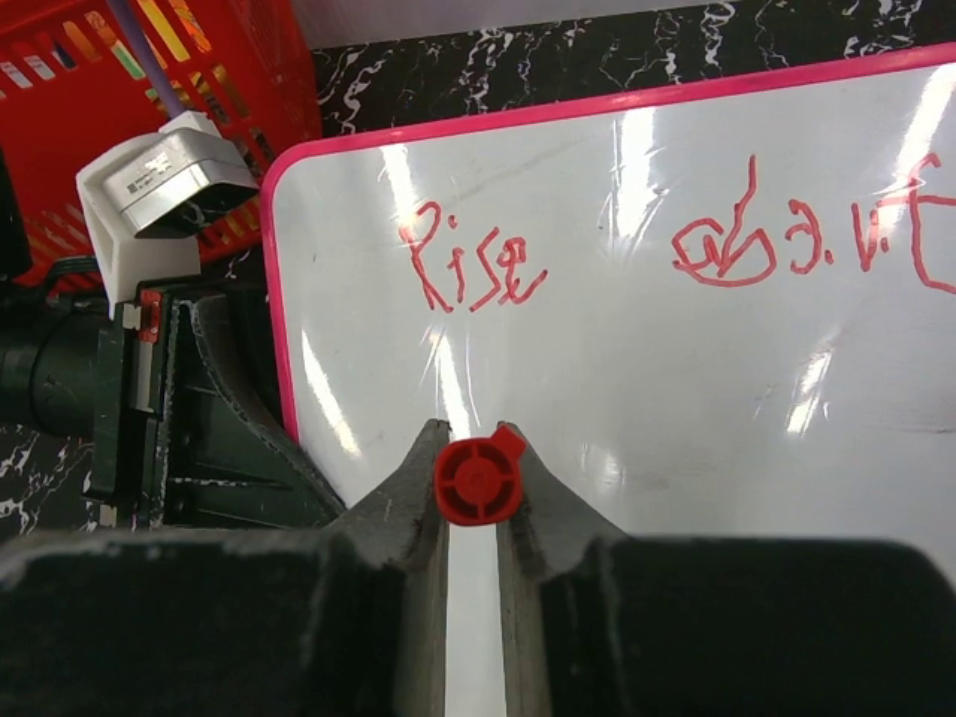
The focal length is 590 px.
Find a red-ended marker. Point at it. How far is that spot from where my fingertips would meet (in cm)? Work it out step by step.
Where the fingertips would meet: pixel (476, 441), depth: about 14.9 cm
Red-ended marker: pixel (478, 483), depth: about 9.2 cm
Forward = object depth - fingertip depth = 9.2 - 14.9 = -5.7 cm
Right of the fingertips: about 0.1 cm
Down from the fingertips: about -0.1 cm
Distance = sqrt(forward^2 + right^2 + down^2) = sqrt((-5.7)^2 + 0.1^2 + (-0.1)^2) = 5.7 cm
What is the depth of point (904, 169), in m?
0.187
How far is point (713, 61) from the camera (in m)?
0.489
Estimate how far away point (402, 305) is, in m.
0.238
